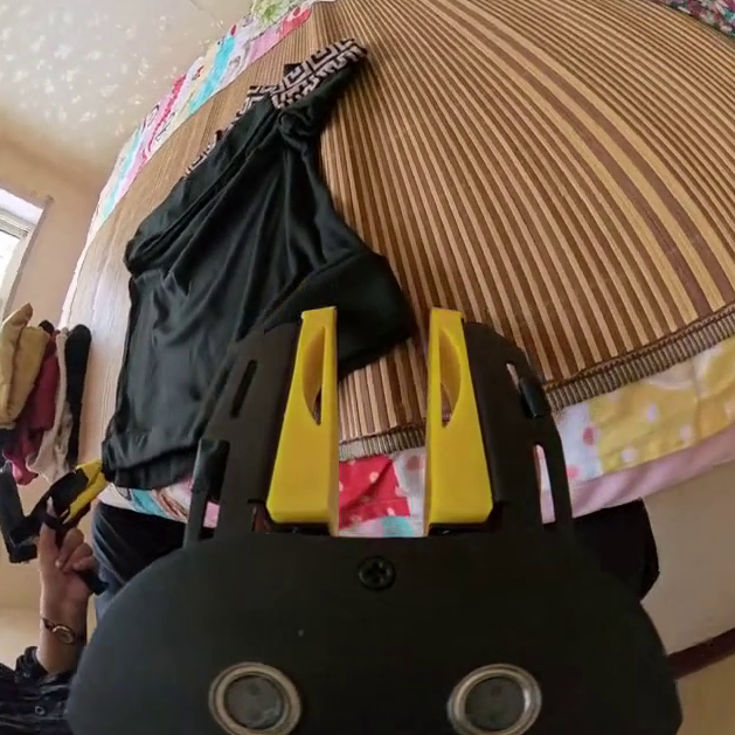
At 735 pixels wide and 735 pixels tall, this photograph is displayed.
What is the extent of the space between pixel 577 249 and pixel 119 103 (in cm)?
191.4

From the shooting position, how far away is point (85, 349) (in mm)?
602

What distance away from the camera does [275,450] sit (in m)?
0.075

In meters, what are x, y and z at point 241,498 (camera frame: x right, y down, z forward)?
(-0.027, 0.029, 0.066)

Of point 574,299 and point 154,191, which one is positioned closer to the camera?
point 574,299

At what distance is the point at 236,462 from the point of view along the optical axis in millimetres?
72

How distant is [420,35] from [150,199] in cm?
64.7

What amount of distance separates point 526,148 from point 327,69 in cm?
24.1

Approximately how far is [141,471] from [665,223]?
50.0 cm

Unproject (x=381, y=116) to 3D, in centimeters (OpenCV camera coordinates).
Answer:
(1.1, -22.3, 23.9)

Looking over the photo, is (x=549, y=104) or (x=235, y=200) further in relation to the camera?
(x=235, y=200)

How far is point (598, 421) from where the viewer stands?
0.417ft

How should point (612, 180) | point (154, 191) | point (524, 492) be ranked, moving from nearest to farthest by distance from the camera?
1. point (524, 492)
2. point (612, 180)
3. point (154, 191)

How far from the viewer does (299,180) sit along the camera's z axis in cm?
25.7

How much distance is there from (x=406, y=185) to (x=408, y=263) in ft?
0.218

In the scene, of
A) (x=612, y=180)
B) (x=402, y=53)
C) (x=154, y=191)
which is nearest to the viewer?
(x=612, y=180)

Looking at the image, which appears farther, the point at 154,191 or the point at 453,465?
the point at 154,191

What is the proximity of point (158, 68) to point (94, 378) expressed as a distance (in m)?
1.386

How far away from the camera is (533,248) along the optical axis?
0.500ft

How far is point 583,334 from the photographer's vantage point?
133 millimetres

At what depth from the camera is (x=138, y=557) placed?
44.4 cm

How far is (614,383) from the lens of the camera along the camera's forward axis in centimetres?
12.2

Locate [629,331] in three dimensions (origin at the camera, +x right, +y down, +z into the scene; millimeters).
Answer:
(119, -13, 120)
